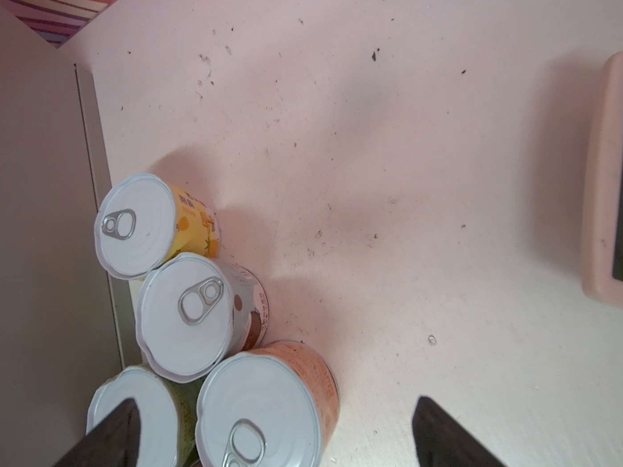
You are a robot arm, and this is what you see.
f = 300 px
Looking at this photo, what's the depth of the orange-labelled can seen at 263,440? In meters, please. Return JSON. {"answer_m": 0.156}
Please report the distance between the lens and the surface at 260,8. In meters, please. Return JSON. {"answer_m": 0.293}
What's the as-the-crow-flies distance from the surface at 470,311 to the orange-labelled can seen at 263,440? In meters, please. Return JSON. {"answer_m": 0.145}
Who's farther from the camera here, the surface at 307,114 or the surface at 135,453? Return JSON. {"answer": "surface at 307,114"}
Say the depth of the surface at 382,408. In meters, please. Return JSON. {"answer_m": 0.203}
